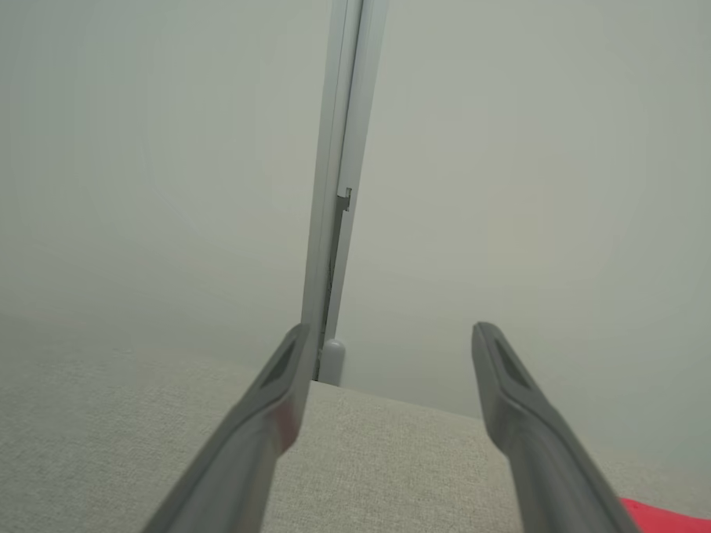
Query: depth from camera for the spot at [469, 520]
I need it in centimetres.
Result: 24cm.
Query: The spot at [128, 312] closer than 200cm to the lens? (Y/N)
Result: Y.
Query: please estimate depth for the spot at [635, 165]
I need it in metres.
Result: About 0.50m.
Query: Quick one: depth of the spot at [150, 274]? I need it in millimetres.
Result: I'd estimate 707mm.
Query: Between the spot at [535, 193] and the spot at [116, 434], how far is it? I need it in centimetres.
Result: Close to 55cm.
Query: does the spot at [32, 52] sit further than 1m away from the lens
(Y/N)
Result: N.
